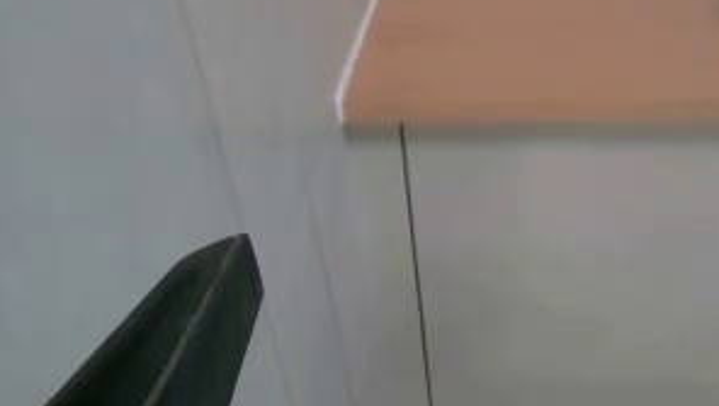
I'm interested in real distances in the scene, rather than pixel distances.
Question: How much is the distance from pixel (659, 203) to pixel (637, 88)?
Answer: 7.7 cm

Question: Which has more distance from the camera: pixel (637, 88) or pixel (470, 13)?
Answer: pixel (470, 13)

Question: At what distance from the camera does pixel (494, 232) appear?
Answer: 50.7 cm

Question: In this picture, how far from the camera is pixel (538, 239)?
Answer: 50.6 cm

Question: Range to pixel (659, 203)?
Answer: 47.5 cm

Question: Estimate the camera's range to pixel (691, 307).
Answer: 51.7 cm

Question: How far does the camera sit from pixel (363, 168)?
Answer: 51.1 cm

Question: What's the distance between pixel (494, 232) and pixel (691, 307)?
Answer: 15.2 cm

